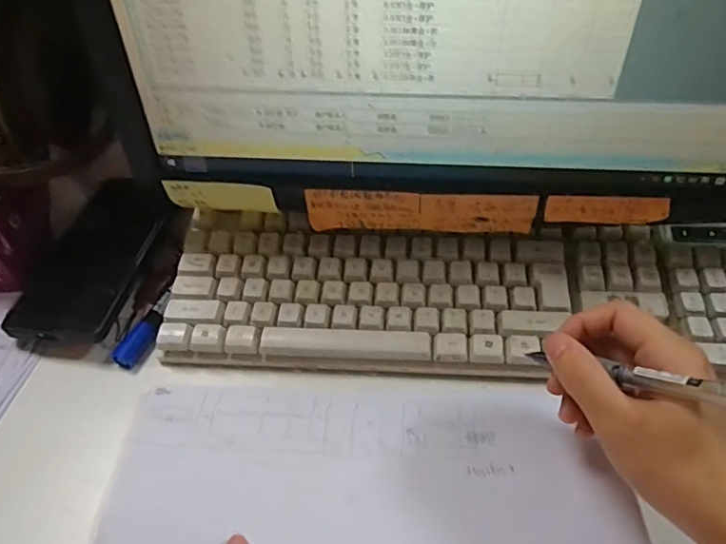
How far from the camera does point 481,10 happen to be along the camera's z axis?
0.287m

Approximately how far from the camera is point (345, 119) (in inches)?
13.29

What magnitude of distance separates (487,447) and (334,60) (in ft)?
0.806

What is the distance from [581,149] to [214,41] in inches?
8.87

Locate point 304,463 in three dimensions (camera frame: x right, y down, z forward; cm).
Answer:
(-3.5, 11.5, 32.9)

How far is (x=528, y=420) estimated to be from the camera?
0.336 metres

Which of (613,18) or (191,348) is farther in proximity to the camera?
(191,348)

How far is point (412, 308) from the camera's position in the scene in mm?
379

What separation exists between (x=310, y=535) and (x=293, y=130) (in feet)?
0.786

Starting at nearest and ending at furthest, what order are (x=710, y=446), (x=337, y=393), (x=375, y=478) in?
(x=710, y=446), (x=375, y=478), (x=337, y=393)

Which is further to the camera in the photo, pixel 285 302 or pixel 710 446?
pixel 285 302

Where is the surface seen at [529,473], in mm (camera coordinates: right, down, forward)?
(97, 117, 315)

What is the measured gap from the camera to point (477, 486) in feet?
1.034

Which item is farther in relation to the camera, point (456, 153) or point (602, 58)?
point (456, 153)

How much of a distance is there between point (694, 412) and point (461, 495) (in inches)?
5.28

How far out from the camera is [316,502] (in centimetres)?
31.5

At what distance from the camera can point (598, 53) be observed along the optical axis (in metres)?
0.294

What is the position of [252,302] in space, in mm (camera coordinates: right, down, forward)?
(-78, 22, 389)

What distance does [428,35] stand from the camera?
0.299 metres

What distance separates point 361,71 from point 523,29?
3.62 inches

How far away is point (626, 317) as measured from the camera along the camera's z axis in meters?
0.277

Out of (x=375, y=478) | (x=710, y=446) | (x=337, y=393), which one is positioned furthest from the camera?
(x=337, y=393)

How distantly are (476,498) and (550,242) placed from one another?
0.187 m
